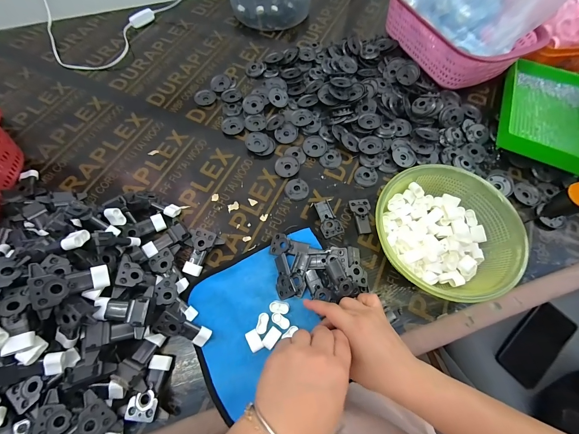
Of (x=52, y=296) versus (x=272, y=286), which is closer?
(x=52, y=296)

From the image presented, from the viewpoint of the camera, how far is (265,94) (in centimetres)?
51.4

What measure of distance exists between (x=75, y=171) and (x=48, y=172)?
4.7 centimetres

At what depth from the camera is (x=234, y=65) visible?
1.878 ft

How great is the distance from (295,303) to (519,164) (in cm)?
46.3

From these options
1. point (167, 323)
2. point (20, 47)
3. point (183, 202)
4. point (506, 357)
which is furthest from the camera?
point (20, 47)

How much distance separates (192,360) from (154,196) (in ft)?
0.812

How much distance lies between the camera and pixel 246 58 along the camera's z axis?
0.587 metres

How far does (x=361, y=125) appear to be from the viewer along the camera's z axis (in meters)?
0.484

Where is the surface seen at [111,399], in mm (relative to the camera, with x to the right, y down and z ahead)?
(-212, 218, 309)

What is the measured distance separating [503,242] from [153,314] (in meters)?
0.478

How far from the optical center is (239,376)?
1.062ft

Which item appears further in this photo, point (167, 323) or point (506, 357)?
point (506, 357)

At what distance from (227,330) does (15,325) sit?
221mm

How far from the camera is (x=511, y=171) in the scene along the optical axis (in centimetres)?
46.0

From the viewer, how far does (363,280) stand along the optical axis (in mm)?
368

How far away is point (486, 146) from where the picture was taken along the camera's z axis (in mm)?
476

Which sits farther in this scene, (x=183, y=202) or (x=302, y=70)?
(x=302, y=70)

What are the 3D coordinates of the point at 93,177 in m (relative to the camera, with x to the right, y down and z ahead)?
(-0.337, -0.068, 0.447)

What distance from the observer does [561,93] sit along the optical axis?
1.707 ft

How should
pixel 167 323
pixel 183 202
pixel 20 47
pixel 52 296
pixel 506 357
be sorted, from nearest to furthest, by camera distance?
pixel 52 296
pixel 167 323
pixel 183 202
pixel 506 357
pixel 20 47

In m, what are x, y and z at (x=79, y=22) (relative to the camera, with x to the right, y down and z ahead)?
(-0.501, -0.465, 0.620)

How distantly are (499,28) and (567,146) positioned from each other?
0.787ft
